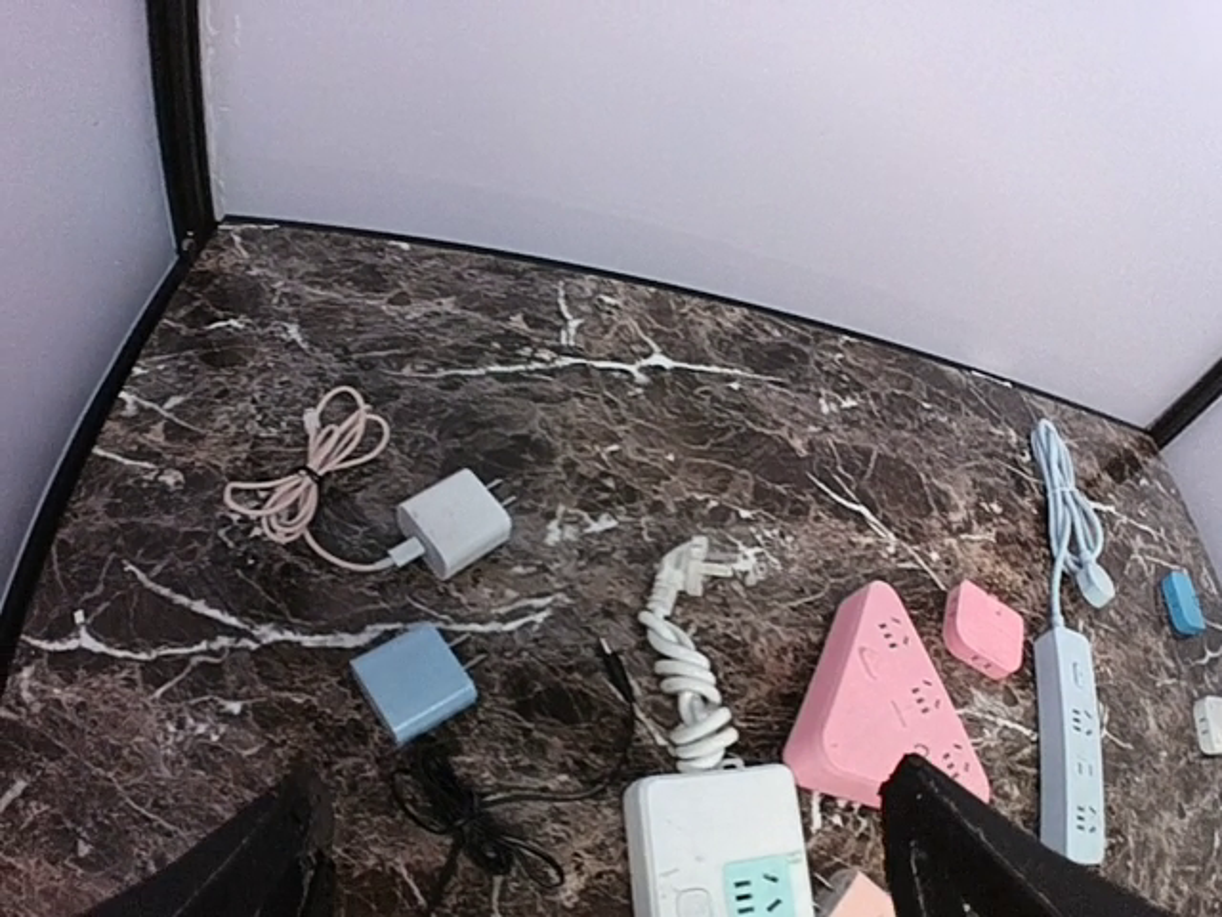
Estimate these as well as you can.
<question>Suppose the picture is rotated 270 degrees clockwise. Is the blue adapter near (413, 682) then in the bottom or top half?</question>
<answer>bottom</answer>
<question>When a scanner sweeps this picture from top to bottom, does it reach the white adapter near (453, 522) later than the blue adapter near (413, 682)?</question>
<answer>no</answer>
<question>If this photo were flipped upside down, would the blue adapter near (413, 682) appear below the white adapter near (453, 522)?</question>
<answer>no</answer>
